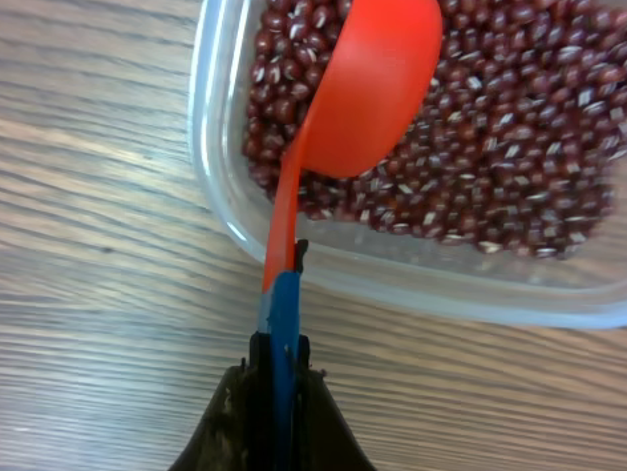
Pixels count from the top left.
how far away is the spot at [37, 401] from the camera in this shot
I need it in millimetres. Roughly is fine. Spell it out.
One hundred ninety-three millimetres
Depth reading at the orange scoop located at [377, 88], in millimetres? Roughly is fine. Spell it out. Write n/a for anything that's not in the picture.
One hundred forty-four millimetres
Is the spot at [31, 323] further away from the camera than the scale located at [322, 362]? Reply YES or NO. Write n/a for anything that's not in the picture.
n/a
